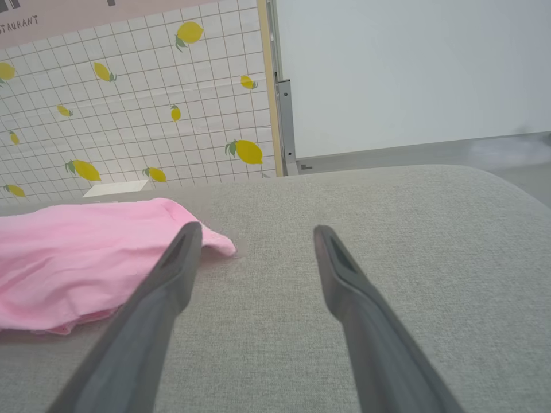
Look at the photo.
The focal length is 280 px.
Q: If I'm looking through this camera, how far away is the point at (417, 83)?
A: About 0.950 meters.
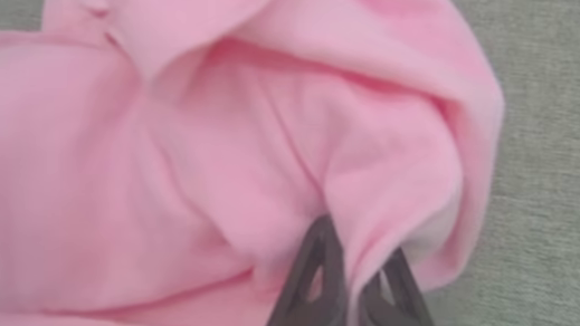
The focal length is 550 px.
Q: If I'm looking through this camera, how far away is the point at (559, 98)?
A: About 0.166 meters.
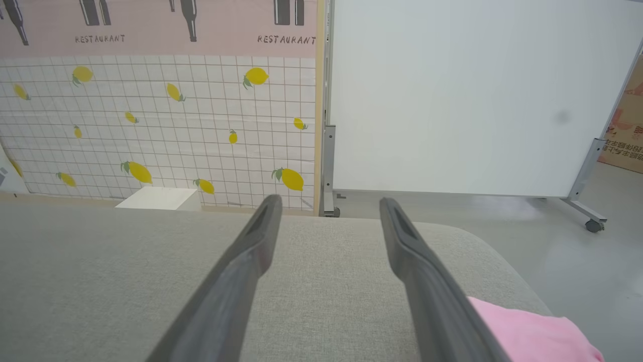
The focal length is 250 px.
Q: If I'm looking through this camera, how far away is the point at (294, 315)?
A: About 0.254 meters.
